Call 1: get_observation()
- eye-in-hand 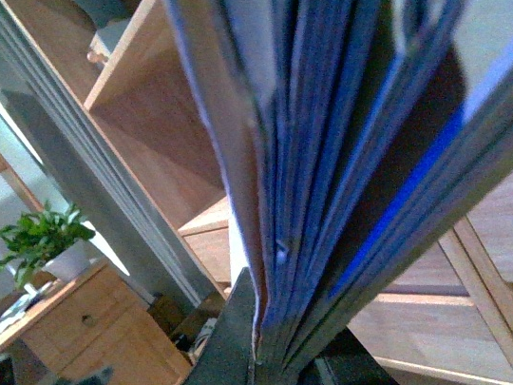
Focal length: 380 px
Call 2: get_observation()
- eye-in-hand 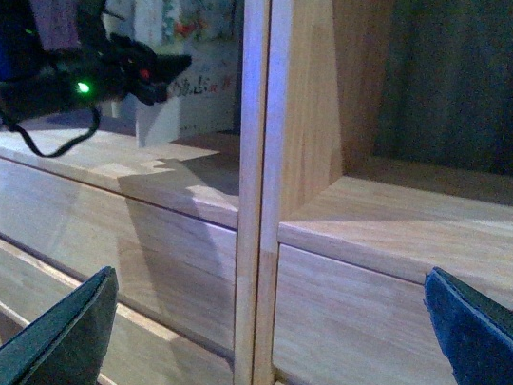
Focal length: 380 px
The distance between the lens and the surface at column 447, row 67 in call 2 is 58.4 centimeters.
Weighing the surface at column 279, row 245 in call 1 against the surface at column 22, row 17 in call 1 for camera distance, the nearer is the surface at column 279, row 245 in call 1.
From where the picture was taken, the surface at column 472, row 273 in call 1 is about 47.0 centimeters away.
